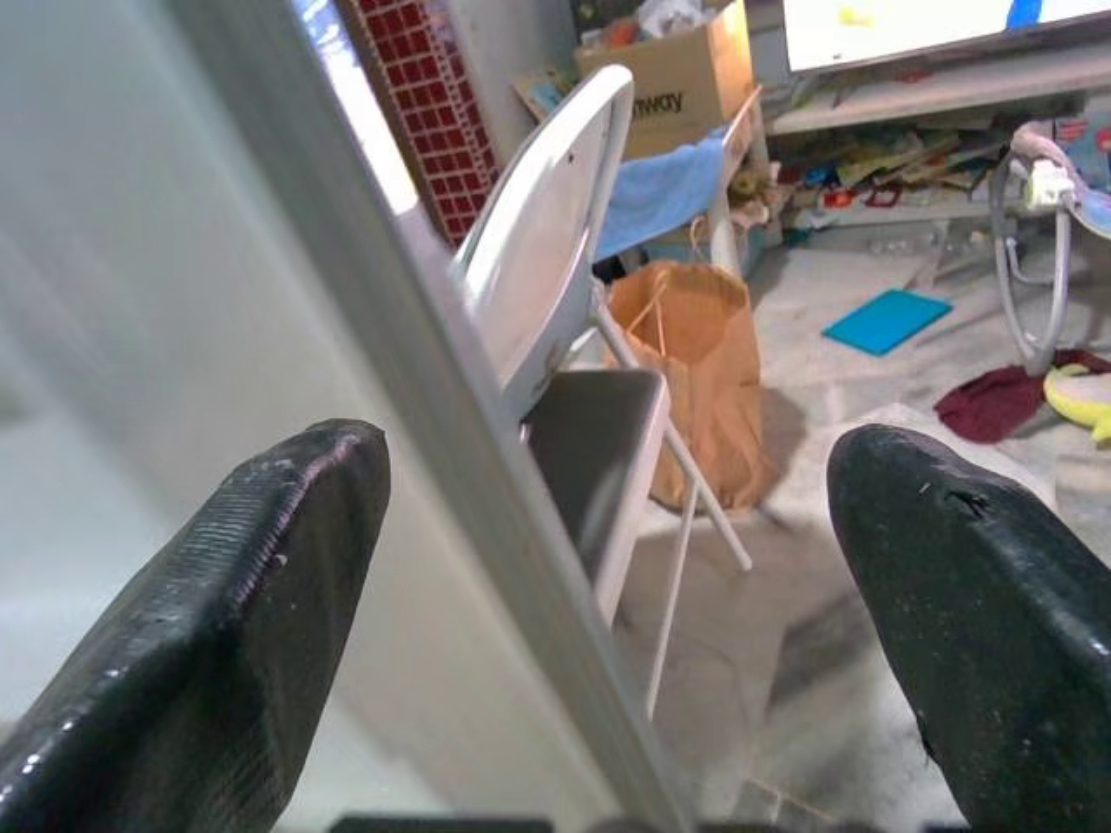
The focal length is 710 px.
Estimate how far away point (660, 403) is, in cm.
79.9
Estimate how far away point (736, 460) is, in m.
1.090
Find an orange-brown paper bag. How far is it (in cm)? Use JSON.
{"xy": [684, 313], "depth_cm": 114.5}
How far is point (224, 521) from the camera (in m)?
0.066
